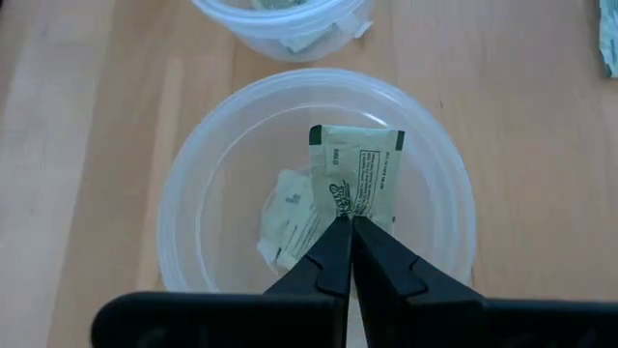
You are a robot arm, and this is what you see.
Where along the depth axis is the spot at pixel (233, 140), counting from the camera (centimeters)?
The depth is 12.7 cm.
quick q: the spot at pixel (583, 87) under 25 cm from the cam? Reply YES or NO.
YES
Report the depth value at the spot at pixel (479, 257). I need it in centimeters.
14.0 cm.
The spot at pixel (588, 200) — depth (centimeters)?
It's 13.9 cm away.
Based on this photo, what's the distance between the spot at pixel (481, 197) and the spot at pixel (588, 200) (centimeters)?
About 4.5 cm.
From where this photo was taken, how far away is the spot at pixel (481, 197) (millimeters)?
It's about 146 mm away.
